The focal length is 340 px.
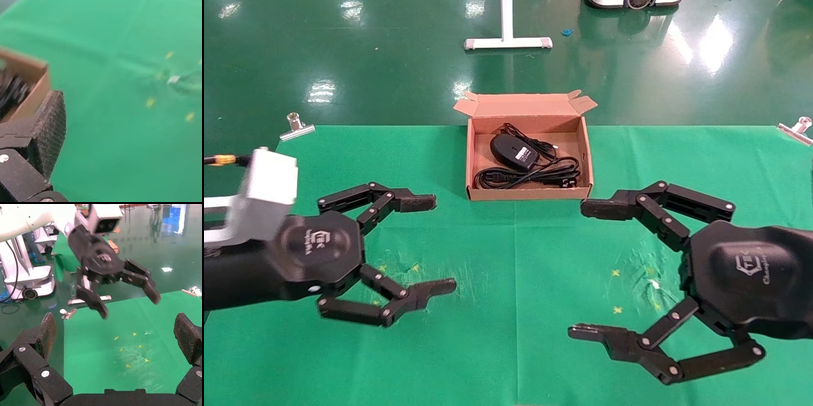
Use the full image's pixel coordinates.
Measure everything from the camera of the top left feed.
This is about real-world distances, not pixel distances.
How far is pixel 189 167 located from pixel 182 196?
0.149ft

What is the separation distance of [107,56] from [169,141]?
20.8cm

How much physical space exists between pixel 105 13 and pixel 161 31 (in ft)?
0.414

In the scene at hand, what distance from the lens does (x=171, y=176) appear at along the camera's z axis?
17.52 inches

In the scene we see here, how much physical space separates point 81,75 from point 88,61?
3.7 centimetres

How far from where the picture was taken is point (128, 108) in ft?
1.733

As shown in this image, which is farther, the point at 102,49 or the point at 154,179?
the point at 102,49

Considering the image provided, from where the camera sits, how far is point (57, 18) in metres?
0.694

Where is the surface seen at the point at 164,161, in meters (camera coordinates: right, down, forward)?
(0.088, 0.083, 0.461)

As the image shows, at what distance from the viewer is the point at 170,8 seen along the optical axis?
28.14 inches

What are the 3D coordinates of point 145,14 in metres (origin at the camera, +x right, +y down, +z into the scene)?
(0.095, -0.185, 0.703)

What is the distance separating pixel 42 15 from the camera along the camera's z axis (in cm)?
69.9

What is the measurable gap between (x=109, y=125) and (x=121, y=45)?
192 millimetres

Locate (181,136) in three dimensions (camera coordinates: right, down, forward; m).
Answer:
(0.119, 0.053, 0.488)

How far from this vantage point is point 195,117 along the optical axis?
513mm

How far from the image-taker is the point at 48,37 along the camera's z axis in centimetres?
65.2

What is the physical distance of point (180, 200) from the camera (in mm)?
423

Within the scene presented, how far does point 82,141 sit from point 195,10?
0.411m

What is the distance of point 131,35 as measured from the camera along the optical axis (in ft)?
2.138
